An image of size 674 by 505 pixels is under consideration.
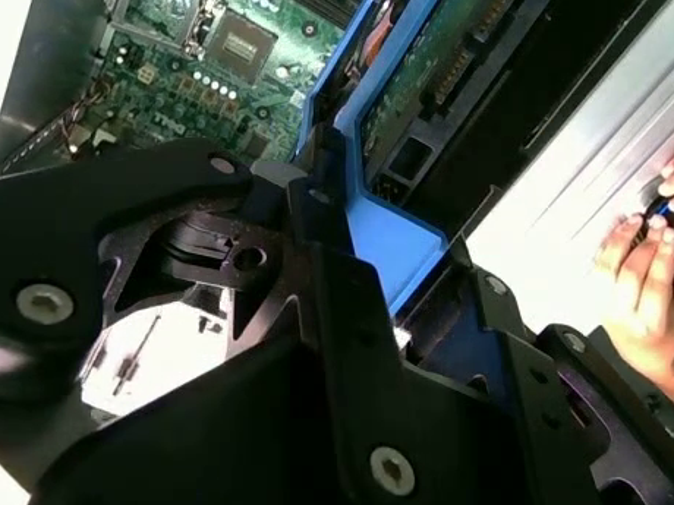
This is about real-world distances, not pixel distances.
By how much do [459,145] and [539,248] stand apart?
442mm

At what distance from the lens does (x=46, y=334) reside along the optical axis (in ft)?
0.213

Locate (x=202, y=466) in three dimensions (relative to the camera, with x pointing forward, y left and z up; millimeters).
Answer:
(65, 15, -24)

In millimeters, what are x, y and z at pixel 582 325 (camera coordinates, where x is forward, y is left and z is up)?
(586, -247, -74)

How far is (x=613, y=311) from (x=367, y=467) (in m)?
0.519

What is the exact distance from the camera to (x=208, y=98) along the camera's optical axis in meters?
0.441

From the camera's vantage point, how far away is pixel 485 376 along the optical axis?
10.4cm

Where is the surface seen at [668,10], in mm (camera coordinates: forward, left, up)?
(422, -248, 180)

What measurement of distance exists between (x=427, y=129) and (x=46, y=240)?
0.083m

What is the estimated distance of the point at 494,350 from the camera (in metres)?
0.105

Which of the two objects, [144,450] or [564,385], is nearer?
[144,450]

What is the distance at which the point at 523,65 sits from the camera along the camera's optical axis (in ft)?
0.386

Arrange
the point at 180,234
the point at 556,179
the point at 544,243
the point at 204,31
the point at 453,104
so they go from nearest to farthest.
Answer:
the point at 180,234 < the point at 453,104 < the point at 204,31 < the point at 556,179 < the point at 544,243

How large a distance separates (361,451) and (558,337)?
72 mm

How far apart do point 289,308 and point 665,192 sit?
47.5 centimetres

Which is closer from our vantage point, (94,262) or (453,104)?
(94,262)

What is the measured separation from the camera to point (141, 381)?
0.644m

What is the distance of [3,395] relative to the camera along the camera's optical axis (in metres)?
0.067

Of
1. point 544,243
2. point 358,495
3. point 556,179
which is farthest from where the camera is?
point 544,243

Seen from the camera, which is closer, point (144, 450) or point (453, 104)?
point (144, 450)

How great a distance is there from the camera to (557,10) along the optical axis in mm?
112

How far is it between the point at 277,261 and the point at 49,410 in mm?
53

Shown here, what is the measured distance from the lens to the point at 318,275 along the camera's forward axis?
0.297ft
